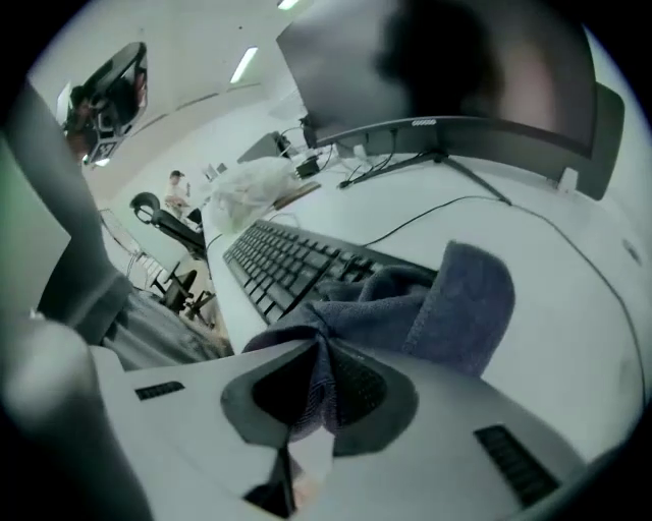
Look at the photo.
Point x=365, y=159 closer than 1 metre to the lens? yes
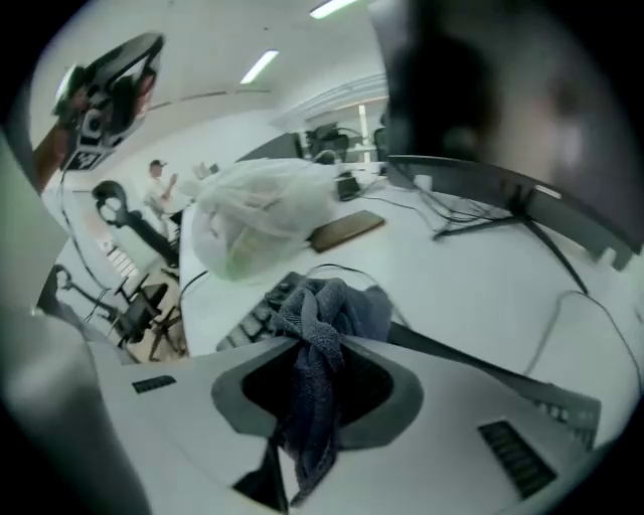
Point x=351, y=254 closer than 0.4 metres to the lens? yes
